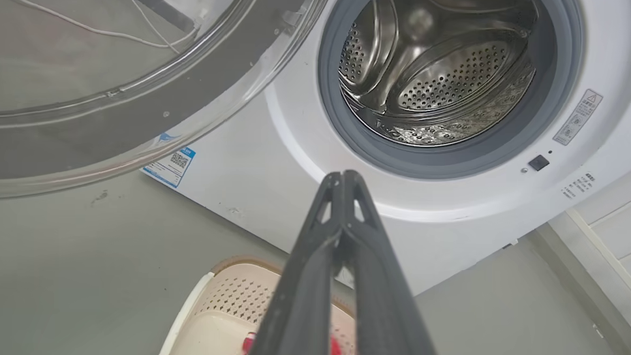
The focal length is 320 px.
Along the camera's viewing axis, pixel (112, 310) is 493 millimetres out.
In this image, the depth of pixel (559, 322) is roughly 1202 millimetres.
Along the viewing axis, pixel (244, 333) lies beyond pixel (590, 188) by 114 millimetres.
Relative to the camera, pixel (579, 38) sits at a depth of 345 millimetres.
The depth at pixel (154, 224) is 603 millimetres.
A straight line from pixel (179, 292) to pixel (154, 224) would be 131 millimetres long.
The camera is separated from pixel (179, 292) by 554 millimetres.
